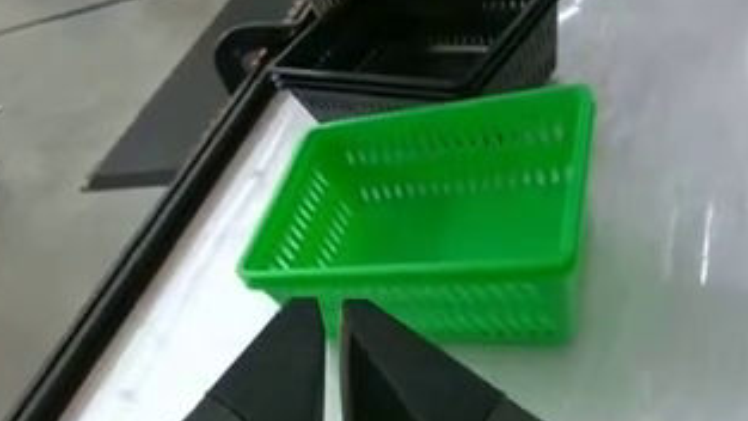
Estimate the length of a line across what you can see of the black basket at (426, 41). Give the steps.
Real span ≈ 17.7 cm
Edges: (278, 61), (556, 17)
Span in pixels = √((556 − 278)² + (61 − 17)²) = 281 px
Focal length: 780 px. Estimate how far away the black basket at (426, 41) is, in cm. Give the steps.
Distance = focal length × real span ÷ span in pixels = 780 × 17.7 ÷ 281 = 49.1 cm
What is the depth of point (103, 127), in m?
2.88
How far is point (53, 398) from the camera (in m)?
0.47
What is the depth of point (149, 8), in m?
3.62
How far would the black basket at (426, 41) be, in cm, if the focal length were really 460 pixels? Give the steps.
Distance = focal length × real span ÷ span in pixels = 460 × 17.7 ÷ 281 = 29.0 cm
